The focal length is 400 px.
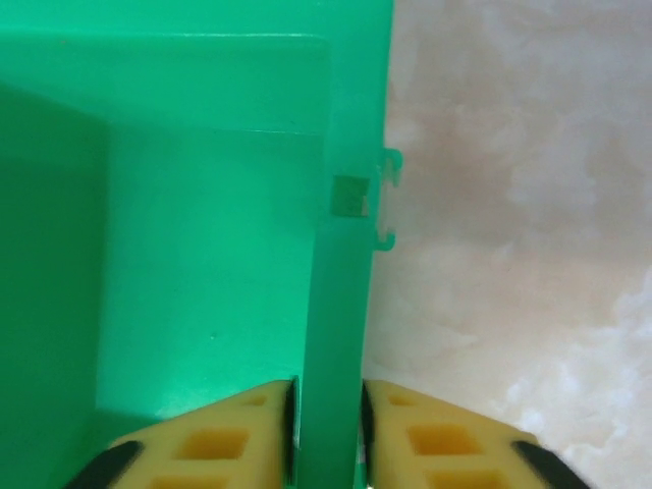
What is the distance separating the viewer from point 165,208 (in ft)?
0.508

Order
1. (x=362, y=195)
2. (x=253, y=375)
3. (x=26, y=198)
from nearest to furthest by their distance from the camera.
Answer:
1. (x=362, y=195)
2. (x=26, y=198)
3. (x=253, y=375)

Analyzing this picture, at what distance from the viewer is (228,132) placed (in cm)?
14.9

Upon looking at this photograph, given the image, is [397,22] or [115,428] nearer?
[397,22]

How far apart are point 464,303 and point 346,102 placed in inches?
3.80

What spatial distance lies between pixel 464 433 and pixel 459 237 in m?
0.085

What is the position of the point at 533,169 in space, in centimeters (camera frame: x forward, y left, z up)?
(13.5, -7.0, 2.7)

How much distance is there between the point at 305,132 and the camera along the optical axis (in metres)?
0.143

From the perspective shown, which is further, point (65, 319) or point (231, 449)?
point (65, 319)

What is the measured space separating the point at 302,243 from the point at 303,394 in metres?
0.082

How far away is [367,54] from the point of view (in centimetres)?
6.8

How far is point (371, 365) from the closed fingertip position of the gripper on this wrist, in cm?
5.8

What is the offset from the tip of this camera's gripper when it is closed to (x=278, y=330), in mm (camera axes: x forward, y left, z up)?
(59, 19, 4)

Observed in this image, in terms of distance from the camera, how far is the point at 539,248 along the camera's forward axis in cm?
13.6

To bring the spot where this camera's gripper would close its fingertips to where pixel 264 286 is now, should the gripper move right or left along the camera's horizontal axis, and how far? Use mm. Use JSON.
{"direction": "left", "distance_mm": 24}

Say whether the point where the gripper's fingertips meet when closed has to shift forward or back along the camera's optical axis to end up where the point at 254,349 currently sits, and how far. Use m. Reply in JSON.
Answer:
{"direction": "forward", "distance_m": 0.061}

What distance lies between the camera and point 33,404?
5.46 inches

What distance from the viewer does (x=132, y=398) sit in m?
0.163

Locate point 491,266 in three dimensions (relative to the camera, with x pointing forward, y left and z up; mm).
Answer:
(139, -58, -6)

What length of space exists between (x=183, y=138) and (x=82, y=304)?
0.075 meters

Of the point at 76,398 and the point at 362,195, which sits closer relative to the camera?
the point at 362,195

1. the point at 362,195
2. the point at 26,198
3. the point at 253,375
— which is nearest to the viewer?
the point at 362,195

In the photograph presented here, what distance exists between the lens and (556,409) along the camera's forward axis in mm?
139

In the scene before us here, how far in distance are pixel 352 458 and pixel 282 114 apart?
9.8 centimetres

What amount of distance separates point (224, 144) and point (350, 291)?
102 millimetres

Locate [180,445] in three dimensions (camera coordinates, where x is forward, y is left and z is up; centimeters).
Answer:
(6.3, 2.3, -3.1)

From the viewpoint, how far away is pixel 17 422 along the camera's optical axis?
134 millimetres
